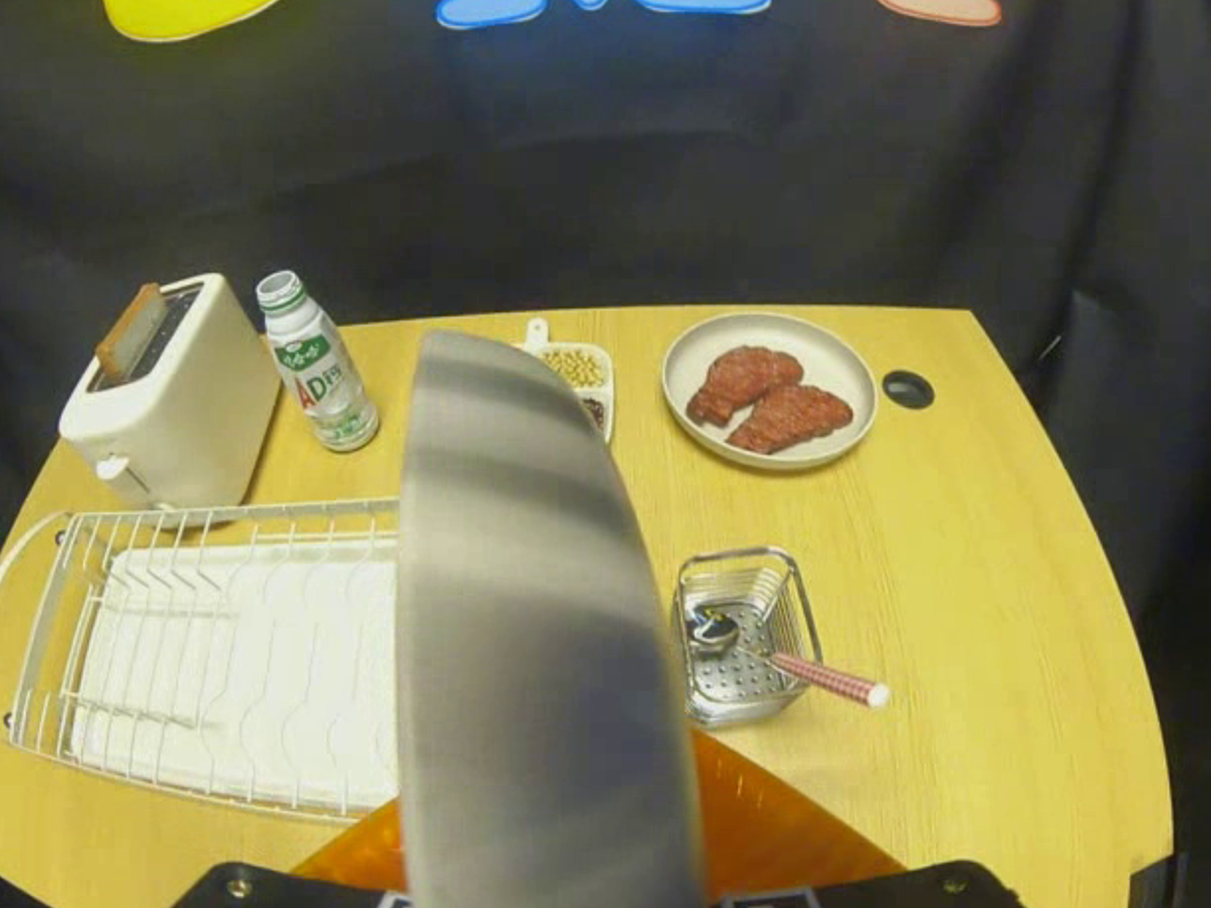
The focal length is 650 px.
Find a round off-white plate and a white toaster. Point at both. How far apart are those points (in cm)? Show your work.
Round off-white plate: at (832, 366), depth ≈ 57.9 cm
White toaster: at (181, 386), depth ≈ 41.2 cm
Gap across the image ≈ 53.7 cm
Depth gap = 57.9 - 41.2 = 16.7 cm
Total distance = sqrt(gap across the image^2 + depth gap^2) = sqrt(53.7^2 + 16.7^2) = 56.2 cm
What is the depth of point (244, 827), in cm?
33.1
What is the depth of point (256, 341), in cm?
53.9
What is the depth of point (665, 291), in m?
0.75
